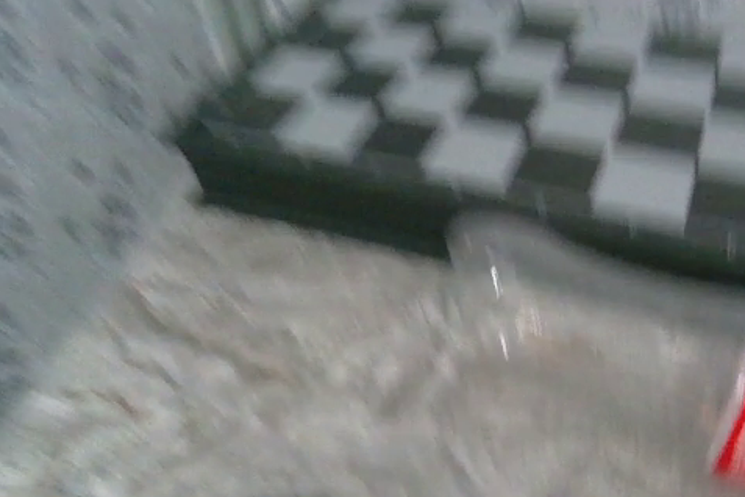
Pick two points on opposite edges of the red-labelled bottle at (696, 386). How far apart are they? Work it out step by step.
Real size ≈ 7.4 cm
Endpoints: (678, 466), (720, 286)
Size in pixels = sqrt((720 - 678)^2 + (466 - 286)^2) = 185 px
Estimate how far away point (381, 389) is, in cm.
25.8
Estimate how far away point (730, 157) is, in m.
0.276
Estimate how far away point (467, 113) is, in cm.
30.8
